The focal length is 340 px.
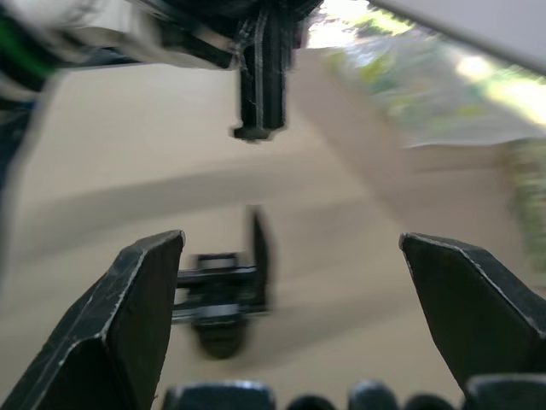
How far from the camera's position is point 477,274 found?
0.232 feet

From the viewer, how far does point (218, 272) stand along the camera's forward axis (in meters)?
0.23

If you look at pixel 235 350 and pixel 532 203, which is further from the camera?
pixel 532 203

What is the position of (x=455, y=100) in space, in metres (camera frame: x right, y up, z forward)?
(0.284, 0.156, 0.508)

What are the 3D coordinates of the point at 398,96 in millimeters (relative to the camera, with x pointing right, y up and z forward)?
(198, 163, 516)

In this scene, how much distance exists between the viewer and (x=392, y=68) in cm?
55.6

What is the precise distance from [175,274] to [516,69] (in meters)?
0.79

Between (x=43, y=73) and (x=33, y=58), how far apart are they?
0.59 inches

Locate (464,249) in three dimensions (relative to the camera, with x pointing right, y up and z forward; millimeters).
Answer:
(45, -11, 77)

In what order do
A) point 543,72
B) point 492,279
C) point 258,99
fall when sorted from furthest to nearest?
1. point 543,72
2. point 258,99
3. point 492,279

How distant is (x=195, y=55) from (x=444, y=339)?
6.73 inches

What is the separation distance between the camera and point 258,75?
0.14m

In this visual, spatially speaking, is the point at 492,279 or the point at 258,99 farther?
the point at 258,99

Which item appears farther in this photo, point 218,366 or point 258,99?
point 218,366

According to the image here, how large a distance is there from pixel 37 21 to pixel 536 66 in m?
0.76

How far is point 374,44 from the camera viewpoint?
62.0 centimetres

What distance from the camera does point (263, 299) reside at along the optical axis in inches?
8.68

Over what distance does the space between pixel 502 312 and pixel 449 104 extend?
518 millimetres

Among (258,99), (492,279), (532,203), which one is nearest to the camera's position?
(492,279)

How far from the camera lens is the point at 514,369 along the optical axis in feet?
0.20

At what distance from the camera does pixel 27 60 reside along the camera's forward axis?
0.771ft

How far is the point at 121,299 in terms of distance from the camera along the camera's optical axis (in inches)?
2.50
